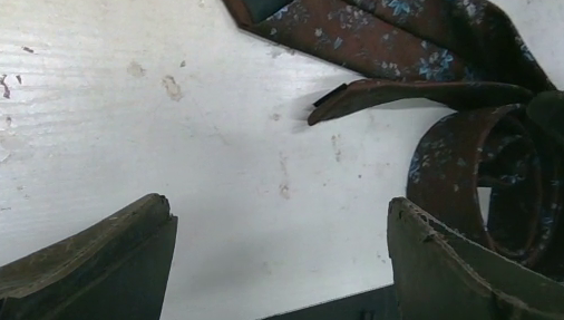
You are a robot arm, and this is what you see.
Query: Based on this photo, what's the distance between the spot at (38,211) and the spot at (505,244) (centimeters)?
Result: 24.8 cm
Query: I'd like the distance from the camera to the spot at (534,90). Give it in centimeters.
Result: 27.6 cm
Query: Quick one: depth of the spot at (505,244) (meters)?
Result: 0.284 m
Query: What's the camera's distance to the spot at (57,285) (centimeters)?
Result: 8.1 cm
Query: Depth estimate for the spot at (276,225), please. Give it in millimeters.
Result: 233 mm
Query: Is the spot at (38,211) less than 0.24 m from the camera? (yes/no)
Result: Yes
